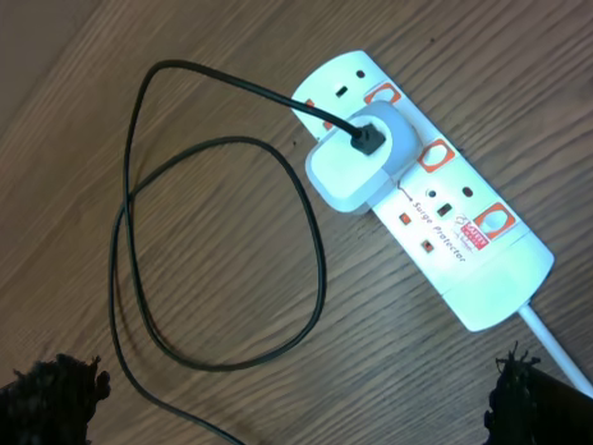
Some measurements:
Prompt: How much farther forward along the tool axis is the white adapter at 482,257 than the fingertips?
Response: The white adapter at 482,257 is 5.8in ahead.

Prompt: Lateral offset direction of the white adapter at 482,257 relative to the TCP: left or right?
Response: For the white adapter at 482,257, it's right.

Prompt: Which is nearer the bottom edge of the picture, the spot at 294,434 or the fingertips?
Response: The spot at 294,434 is closer to the bottom edge than the fingertips.

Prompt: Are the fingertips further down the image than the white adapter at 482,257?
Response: Yes.

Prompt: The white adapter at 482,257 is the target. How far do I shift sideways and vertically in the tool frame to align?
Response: Shift 4.3in right and 1.9in down.

